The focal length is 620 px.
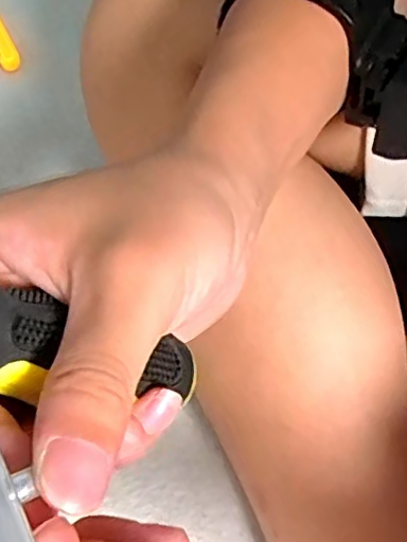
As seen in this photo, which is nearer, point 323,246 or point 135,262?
point 135,262

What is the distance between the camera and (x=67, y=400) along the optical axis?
12.9 cm

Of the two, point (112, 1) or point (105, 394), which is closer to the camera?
point (105, 394)

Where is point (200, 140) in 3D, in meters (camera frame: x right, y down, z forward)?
(-0.001, -0.040, 0.191)

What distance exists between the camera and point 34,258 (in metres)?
0.15

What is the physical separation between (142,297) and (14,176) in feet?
0.94

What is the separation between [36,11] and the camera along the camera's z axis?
475 millimetres

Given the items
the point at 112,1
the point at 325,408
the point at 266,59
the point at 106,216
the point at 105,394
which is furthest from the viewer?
the point at 112,1

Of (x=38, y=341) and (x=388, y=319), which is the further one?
(x=388, y=319)

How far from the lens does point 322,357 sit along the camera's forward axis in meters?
0.28

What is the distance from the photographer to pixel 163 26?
0.31 meters

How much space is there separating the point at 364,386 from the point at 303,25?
0.15m

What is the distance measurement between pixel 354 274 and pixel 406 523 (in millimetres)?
108

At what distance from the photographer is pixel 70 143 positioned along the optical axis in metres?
0.42

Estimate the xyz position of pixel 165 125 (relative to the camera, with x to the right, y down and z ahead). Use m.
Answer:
(-0.019, -0.073, 0.312)

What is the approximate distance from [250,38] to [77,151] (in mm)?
221

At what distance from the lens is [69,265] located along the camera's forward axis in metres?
0.15

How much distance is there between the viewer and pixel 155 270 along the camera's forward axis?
147mm

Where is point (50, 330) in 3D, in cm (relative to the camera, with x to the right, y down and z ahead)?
(-3.7, 1.4, 14.8)

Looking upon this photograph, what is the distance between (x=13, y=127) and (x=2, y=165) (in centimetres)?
2.9

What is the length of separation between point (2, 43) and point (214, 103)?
0.937 ft

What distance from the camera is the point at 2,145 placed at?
402 mm

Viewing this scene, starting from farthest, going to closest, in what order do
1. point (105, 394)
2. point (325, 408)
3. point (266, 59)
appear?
point (325, 408)
point (266, 59)
point (105, 394)
